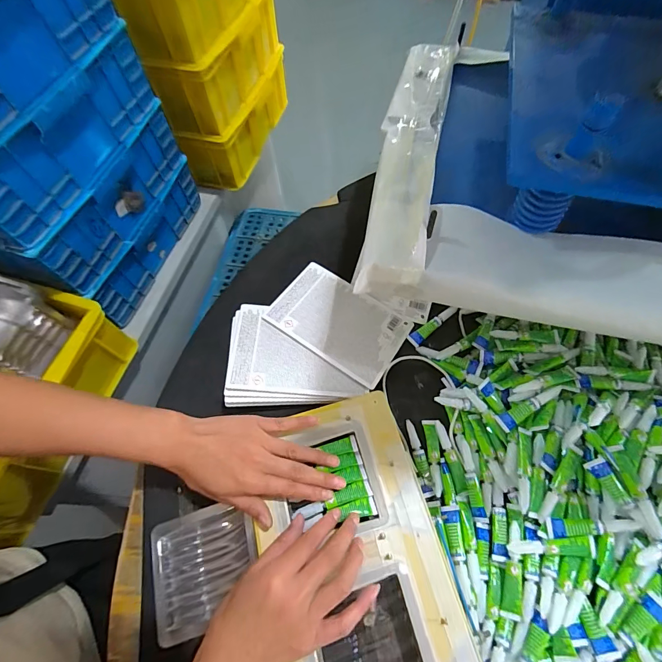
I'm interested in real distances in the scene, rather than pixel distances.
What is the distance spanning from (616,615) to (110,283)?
0.799 metres

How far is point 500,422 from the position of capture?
1.333 ft

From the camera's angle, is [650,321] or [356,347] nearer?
[650,321]

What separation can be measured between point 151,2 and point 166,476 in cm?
68.5

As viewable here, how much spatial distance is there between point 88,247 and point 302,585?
57.9 centimetres

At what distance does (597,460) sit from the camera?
0.367m

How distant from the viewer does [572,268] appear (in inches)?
12.97

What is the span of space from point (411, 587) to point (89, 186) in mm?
676

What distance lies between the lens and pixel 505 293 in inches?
13.42

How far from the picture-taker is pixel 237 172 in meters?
0.854

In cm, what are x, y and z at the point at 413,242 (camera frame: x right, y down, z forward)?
(7.8, -8.4, 34.6)

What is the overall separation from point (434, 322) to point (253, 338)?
0.236m

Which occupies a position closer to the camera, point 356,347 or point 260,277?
point 356,347

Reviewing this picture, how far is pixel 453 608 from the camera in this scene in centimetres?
33.7

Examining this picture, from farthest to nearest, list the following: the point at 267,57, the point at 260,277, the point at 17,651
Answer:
the point at 267,57, the point at 260,277, the point at 17,651

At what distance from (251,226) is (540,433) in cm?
85.8

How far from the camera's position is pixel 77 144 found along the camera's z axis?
1.751 ft

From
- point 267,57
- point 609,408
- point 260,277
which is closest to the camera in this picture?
point 609,408

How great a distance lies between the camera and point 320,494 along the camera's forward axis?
1.236 feet

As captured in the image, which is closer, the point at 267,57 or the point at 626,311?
the point at 626,311

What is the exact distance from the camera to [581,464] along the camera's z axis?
1.230 ft

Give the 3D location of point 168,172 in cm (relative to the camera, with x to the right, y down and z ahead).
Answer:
(-31.7, -31.1, 72.8)

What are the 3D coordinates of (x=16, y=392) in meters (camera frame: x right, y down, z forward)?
(-0.274, 0.053, 0.332)
